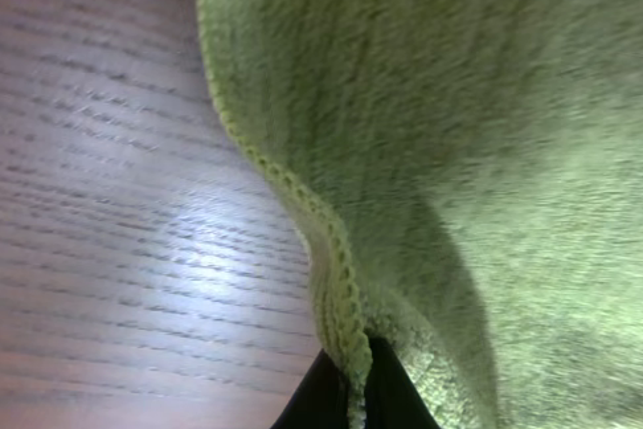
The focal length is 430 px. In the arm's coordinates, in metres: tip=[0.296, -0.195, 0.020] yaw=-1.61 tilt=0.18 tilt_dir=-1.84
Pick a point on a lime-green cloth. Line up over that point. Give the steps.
Lime-green cloth: pixel (498, 121)
Spot straight below the gripper: (332, 282)
Error right in the image ~ 0.038 m
Error up in the image ~ 0.046 m
Image right, in the arm's axes = (cos(yaw), sin(yaw)) = (cos(-1.61), sin(-1.61)) = (-0.039, -0.999)
Image up, in the arm's axes = (-sin(yaw), cos(yaw)) = (0.999, -0.039)
Move = error right * image right + error up * image up = 0.038 * (-0.039, -0.999) + 0.046 * (0.999, -0.039) = (0.044, -0.040) m
Goal = tip + move = (0.296, -0.195) + (0.044, -0.040) = (0.340, -0.235) m
Distance to move = sqrt(0.044**2 + (-0.040)**2) = 0.059 m
Lined up already (within 0.02 m)? 0.059 >= 0.02, so no
